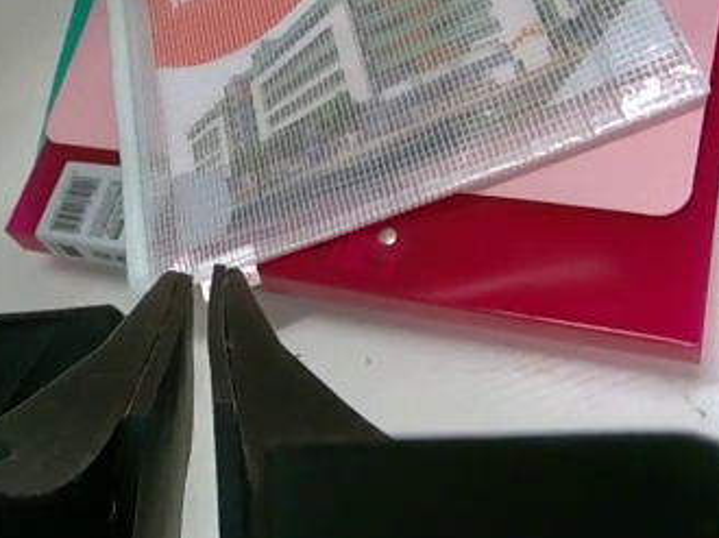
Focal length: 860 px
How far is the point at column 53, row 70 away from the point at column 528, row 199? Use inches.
Approx. 11.8 inches
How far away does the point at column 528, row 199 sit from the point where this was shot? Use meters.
Approx. 0.325 meters
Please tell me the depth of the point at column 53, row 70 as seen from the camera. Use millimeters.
Approx. 480 millimeters
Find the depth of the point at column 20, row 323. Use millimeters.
Approx. 327 millimeters
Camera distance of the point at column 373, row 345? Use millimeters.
Approx. 372 millimeters
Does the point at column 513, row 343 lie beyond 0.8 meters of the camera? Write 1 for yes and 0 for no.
0
